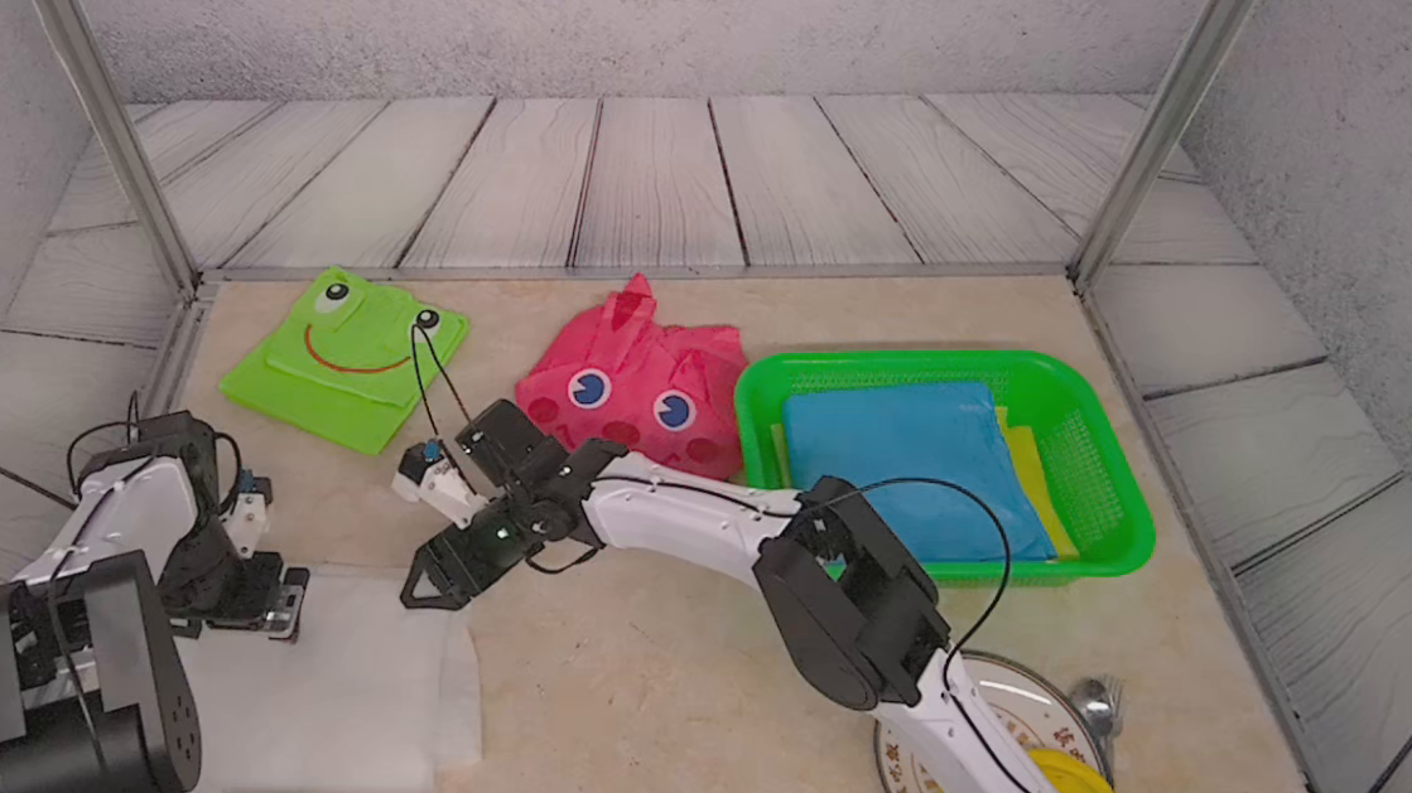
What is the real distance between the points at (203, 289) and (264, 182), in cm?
19.1
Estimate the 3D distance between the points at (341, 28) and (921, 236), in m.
0.758
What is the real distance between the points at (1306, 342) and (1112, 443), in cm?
19.2
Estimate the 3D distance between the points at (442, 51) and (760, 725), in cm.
75.5
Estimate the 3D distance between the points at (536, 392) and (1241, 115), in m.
0.797
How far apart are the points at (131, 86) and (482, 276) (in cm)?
45.9
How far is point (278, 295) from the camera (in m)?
1.222
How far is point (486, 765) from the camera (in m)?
0.841
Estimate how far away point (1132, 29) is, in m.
1.009
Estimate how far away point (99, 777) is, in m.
0.459
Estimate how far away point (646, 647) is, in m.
0.917
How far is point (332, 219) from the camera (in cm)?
120.9
